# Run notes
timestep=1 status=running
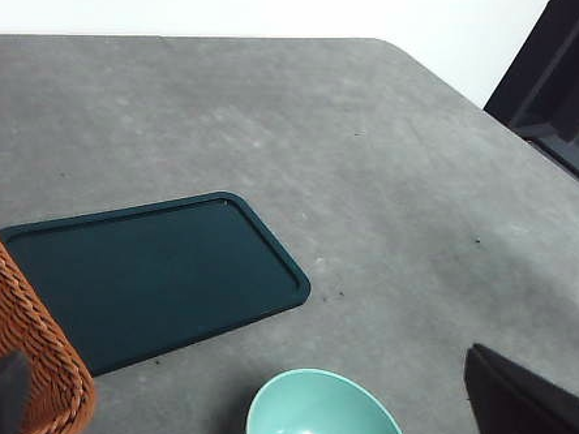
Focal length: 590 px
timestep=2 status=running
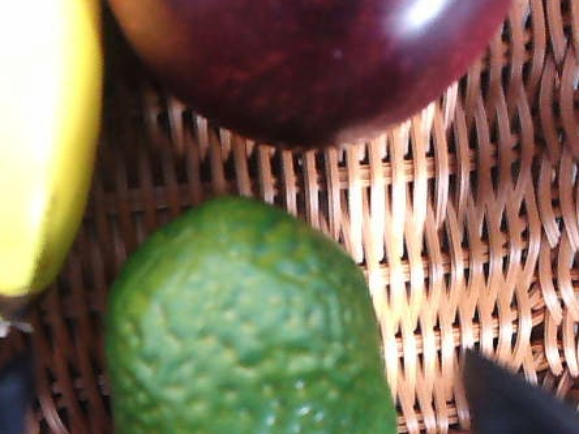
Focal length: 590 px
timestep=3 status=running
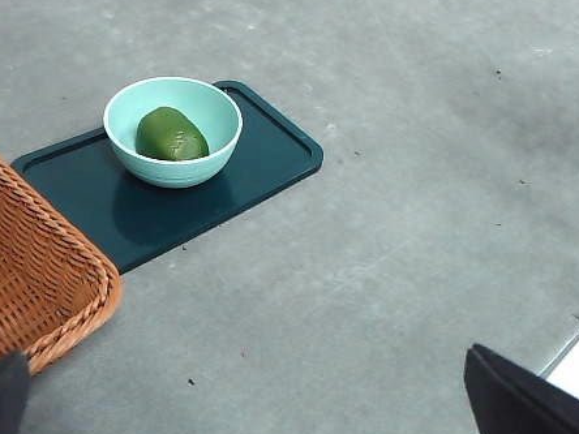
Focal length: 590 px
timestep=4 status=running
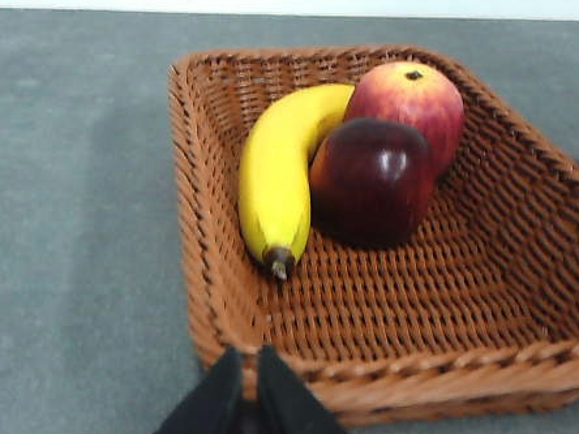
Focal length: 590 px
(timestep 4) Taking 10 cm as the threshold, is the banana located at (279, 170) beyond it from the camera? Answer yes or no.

yes

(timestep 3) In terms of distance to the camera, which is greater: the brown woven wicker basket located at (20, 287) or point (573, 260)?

point (573, 260)

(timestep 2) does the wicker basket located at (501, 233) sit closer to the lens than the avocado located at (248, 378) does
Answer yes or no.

no

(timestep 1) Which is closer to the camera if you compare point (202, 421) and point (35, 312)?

point (35, 312)

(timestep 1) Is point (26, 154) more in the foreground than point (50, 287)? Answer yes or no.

no

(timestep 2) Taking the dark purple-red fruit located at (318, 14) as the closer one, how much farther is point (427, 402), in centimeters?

8.5

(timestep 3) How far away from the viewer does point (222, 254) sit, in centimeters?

49.7

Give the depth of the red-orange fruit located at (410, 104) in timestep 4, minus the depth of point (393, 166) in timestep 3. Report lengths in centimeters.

-27.4

